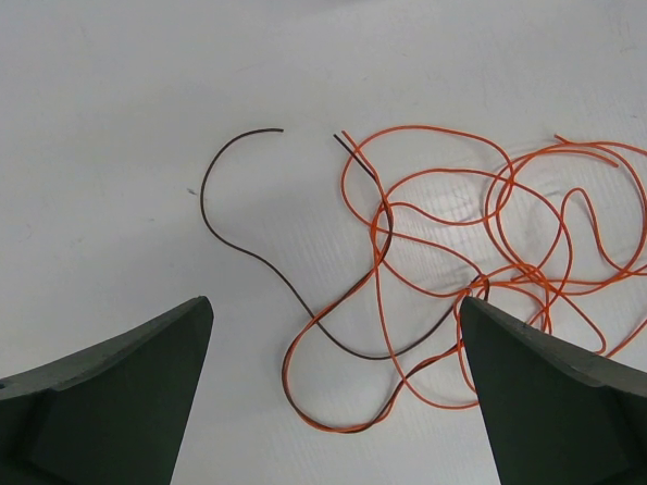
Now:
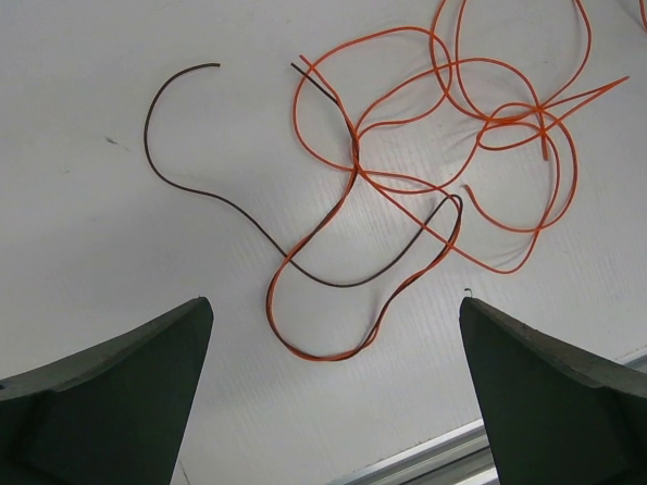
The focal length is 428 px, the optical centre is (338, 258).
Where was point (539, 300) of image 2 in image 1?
hidden
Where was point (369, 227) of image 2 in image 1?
[397, 303]
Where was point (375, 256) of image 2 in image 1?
[400, 332]
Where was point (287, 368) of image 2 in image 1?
[296, 430]
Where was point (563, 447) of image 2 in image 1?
on the gripper
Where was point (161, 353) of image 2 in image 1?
on the gripper
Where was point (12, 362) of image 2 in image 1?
hidden
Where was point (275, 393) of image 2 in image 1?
[280, 454]
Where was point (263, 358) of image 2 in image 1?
[274, 416]
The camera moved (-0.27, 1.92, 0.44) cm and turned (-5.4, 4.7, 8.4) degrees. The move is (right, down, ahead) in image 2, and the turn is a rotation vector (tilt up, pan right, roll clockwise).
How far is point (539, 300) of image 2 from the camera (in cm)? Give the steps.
Match in image 1: hidden, so can't triangulate
Depth by eye: about 30.9 cm
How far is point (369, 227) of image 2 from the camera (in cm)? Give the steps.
Match in image 1: (397, 303)
Lens distortion: small
With the camera's turn undone = (397, 303) rotated by (5.4, -4.7, -8.4) degrees = (364, 256)
Disparity in y = 256 - 227 = 29 px
Pixels from centre = 256 - 258 = -2 px
Depth = (focal length * move down - pixels from centre * move ahead) / disparity = (428 * 1.92 - (-2) * 0.44) / 29 = (821.76 - (-0.88)) / 29 = 822.64 / 29 = 28.4 cm
